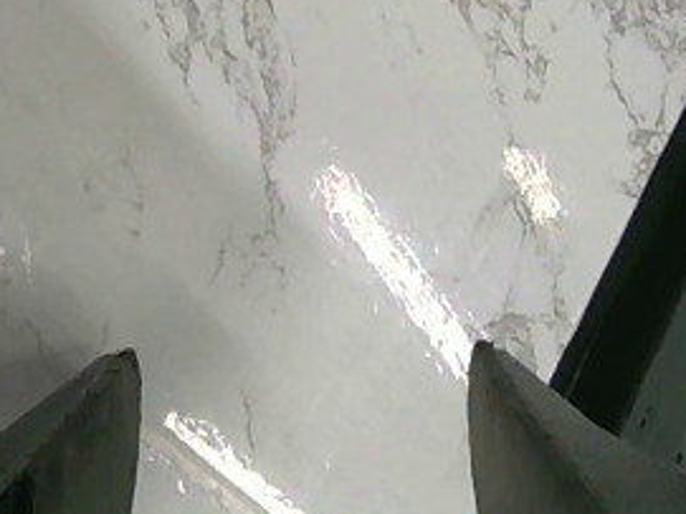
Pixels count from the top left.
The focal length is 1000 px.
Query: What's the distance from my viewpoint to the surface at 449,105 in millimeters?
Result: About 209 mm.
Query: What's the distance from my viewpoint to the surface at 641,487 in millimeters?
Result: About 93 mm.
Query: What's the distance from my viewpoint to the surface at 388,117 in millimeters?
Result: About 195 mm.
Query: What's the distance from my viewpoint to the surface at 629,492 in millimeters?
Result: About 92 mm.
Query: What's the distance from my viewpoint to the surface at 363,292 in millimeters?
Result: About 195 mm.
